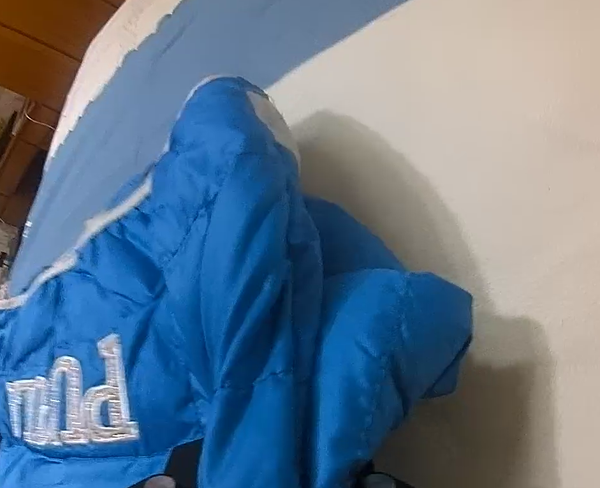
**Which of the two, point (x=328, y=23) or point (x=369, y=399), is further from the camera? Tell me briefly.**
Looking at point (x=328, y=23) and point (x=369, y=399), the one further back is point (x=328, y=23).

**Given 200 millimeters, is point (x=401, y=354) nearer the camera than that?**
Yes.

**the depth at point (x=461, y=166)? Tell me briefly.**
Measured from the camera, point (x=461, y=166) is 134 millimeters away.

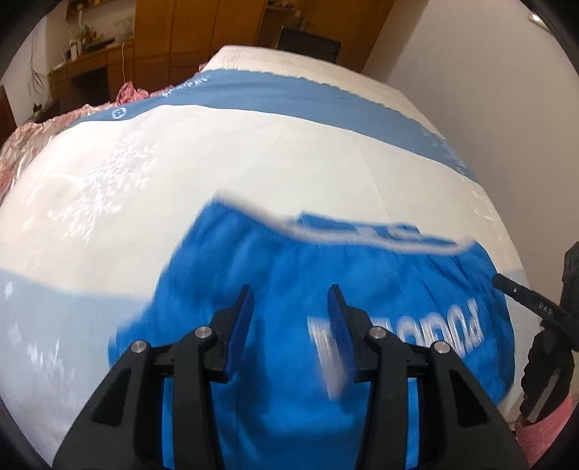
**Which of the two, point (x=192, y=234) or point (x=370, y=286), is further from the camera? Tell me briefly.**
Looking at point (x=192, y=234) and point (x=370, y=286), the one further back is point (x=370, y=286).

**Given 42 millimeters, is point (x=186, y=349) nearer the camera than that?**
No.

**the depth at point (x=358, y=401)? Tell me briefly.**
Measured from the camera, point (x=358, y=401) is 116 millimeters away.

